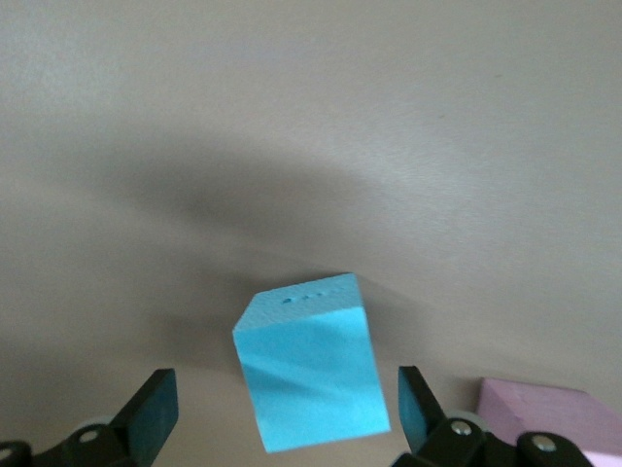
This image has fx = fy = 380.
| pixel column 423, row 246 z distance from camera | 21.3 centimeters |
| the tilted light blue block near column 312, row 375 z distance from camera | 16.4 centimeters |
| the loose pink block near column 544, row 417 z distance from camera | 18.9 centimeters |
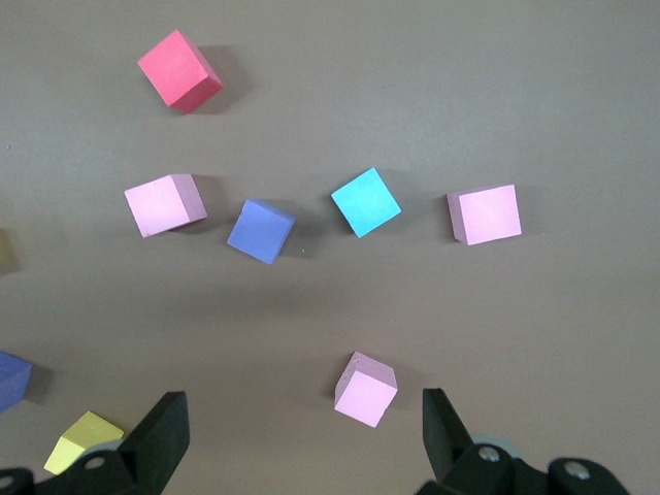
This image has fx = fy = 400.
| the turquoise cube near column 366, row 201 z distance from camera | 45.9 centimeters |
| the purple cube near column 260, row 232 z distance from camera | 47.0 centimeters |
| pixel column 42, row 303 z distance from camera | 56.5 centimeters |
